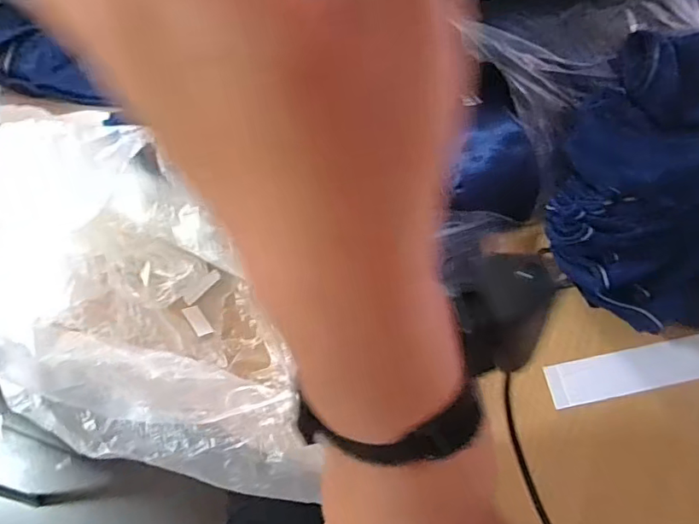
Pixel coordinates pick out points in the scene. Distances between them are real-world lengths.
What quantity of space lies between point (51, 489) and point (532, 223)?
1.15 metres

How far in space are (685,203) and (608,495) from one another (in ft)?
0.74

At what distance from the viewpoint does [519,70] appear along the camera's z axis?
0.39 metres

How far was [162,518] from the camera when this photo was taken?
1160 millimetres

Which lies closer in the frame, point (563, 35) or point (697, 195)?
point (697, 195)

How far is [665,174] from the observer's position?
35.6 centimetres

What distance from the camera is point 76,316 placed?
1.331ft

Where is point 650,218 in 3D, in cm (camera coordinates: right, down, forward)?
(22.5, -3.3, 36.3)

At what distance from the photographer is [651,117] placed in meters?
0.38

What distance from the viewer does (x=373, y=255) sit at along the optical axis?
125 millimetres

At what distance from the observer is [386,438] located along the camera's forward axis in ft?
0.60

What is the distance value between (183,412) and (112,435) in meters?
0.06

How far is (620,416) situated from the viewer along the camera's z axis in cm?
38.7

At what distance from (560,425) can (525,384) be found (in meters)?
0.04

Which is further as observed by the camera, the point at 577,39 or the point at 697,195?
the point at 577,39

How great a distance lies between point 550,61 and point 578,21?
0.205ft

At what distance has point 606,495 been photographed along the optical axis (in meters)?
0.37

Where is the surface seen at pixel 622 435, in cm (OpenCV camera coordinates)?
(21.6, 13.7, 38.5)

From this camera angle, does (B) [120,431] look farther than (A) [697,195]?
Yes

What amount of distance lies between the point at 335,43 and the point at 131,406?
0.36m

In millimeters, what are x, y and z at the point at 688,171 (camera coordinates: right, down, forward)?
(247, -66, 354)
